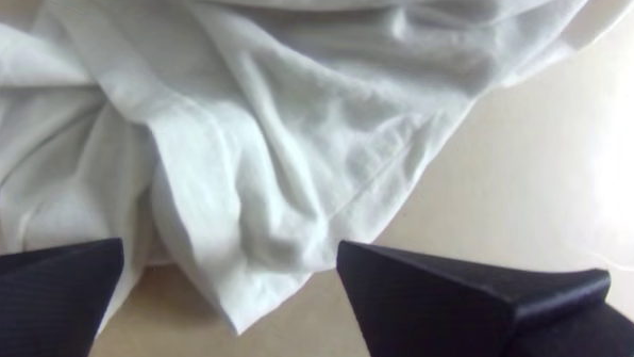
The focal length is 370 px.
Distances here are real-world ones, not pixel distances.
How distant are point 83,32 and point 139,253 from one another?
0.096m

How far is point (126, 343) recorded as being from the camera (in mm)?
128

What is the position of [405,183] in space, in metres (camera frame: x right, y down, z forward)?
(0.036, 0.002, 0.143)

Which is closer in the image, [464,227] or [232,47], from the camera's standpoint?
[232,47]

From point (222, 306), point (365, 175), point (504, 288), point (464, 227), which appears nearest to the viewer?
point (504, 288)

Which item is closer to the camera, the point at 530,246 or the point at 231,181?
the point at 231,181

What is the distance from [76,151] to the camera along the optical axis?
0.117m

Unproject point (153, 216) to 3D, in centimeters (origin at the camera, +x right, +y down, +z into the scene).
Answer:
(-5.5, 1.4, 11.5)

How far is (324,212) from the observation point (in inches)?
5.14

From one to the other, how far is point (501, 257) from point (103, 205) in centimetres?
17.9

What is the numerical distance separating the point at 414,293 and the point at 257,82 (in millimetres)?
90

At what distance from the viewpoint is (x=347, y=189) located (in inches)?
5.31

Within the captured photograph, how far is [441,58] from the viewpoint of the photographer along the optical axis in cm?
14.7

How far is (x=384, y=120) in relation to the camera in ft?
0.460

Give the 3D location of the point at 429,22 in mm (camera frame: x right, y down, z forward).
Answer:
(52, -65, 146)

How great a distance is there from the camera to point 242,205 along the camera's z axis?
0.119 meters

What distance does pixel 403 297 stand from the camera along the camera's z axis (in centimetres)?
8.0

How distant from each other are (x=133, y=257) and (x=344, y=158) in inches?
3.32

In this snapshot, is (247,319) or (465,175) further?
(465,175)

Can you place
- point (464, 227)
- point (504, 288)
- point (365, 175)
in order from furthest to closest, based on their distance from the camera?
1. point (464, 227)
2. point (365, 175)
3. point (504, 288)

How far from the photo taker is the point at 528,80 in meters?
0.188

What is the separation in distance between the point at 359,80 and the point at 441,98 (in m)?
0.040

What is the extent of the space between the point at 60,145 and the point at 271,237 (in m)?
0.090
